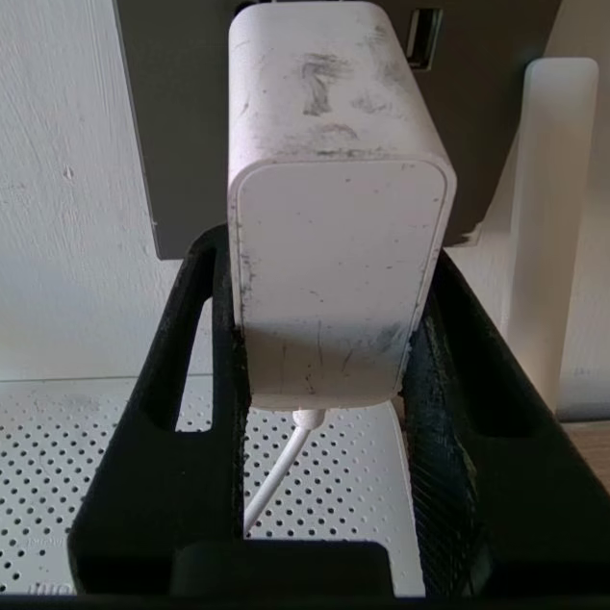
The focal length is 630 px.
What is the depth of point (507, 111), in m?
0.146
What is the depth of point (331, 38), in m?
0.102
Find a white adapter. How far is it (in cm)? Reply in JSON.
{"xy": [341, 173], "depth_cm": 8.3}
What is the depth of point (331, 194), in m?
0.085
